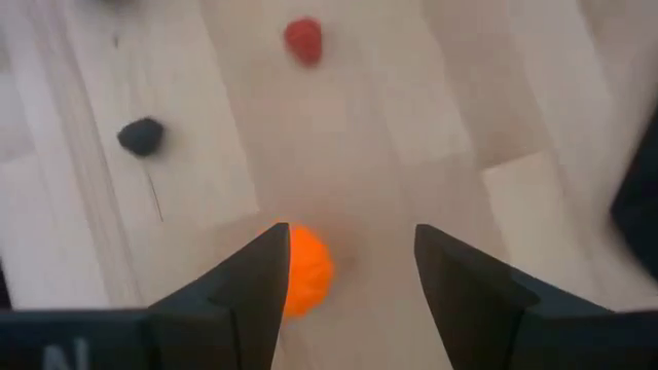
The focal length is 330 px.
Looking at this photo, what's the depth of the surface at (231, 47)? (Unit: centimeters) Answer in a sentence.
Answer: The depth at the surface at (231, 47) is 22.4 cm.
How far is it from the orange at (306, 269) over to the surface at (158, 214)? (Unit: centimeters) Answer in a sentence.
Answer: The Euclidean distance from the orange at (306, 269) to the surface at (158, 214) measures 11.4 cm.
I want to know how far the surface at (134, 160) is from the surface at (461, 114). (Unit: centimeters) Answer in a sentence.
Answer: In the real scene, the surface at (134, 160) and the surface at (461, 114) are separated by 21.9 cm, point to point.
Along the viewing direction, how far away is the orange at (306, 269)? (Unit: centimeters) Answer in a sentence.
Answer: From the viewpoint of this photo, the orange at (306, 269) is 18.0 cm away.
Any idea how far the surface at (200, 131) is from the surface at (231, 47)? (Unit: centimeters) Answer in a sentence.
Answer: The direct distance between the surface at (200, 131) and the surface at (231, 47) works out to 6.0 cm.
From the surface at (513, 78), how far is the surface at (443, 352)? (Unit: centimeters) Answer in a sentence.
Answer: Measured point to point, the surface at (513, 78) and the surface at (443, 352) are 17.7 cm apart.
